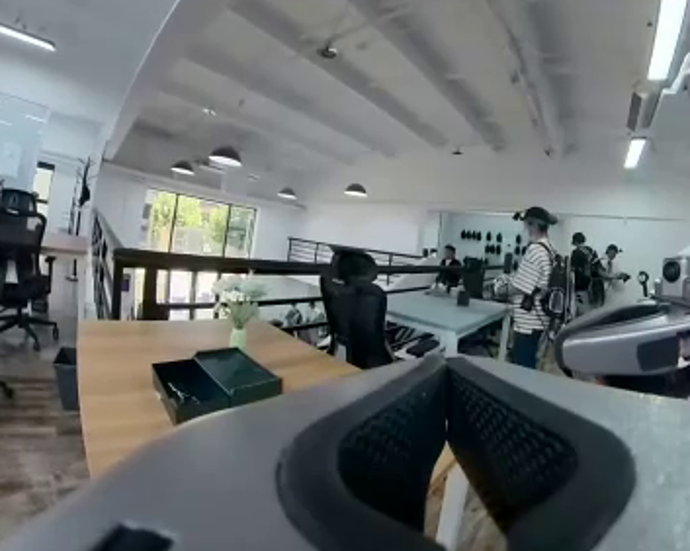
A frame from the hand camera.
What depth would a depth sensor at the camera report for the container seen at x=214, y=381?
About 0.75m
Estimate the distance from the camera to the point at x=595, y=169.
About 3.90m
